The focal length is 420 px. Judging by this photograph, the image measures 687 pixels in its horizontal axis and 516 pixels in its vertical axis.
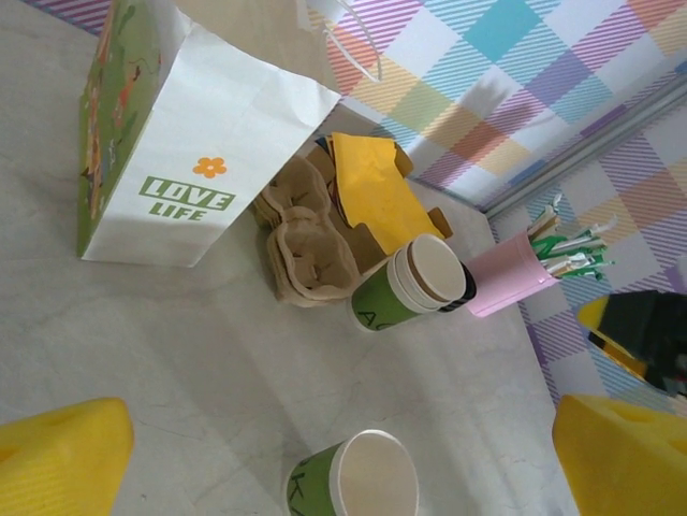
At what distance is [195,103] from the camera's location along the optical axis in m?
0.269

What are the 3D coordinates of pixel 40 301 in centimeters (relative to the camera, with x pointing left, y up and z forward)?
(25.3, -3.6, 35.6)

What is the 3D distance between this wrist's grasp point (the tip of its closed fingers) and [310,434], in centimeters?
39.2

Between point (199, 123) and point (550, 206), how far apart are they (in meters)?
0.574

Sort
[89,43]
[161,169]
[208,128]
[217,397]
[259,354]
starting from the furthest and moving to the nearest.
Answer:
[89,43] > [259,354] > [217,397] > [161,169] > [208,128]

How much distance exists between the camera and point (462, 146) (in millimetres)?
854

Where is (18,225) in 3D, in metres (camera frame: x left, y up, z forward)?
(0.285, 0.031, 0.374)

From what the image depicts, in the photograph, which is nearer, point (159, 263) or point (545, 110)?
point (159, 263)

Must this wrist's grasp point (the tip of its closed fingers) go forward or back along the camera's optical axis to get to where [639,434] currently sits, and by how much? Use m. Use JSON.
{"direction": "back", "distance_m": 0.023}

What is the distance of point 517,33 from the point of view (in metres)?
0.651

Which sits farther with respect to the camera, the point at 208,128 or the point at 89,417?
the point at 208,128

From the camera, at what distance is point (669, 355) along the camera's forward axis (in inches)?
13.88

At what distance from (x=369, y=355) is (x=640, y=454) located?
0.502 metres

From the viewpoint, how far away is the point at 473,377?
26.62 inches

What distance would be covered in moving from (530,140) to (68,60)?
0.812 metres

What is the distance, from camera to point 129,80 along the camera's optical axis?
1.031ft

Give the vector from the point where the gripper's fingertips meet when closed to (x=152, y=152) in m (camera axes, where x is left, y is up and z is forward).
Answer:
(0.131, 0.111, 0.204)

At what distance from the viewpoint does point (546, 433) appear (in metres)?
0.729

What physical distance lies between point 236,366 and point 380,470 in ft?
0.575

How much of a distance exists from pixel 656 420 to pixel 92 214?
0.401m

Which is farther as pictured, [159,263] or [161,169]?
[159,263]

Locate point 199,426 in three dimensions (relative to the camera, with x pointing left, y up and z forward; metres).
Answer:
(0.128, -0.154, 0.387)

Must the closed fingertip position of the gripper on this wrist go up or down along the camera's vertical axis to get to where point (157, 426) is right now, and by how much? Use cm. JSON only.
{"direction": "down", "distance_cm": 11.0}

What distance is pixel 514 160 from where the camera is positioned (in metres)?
0.918

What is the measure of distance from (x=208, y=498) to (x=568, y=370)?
75.2 centimetres

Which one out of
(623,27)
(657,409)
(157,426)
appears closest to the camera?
(157,426)

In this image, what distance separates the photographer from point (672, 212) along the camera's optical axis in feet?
2.496
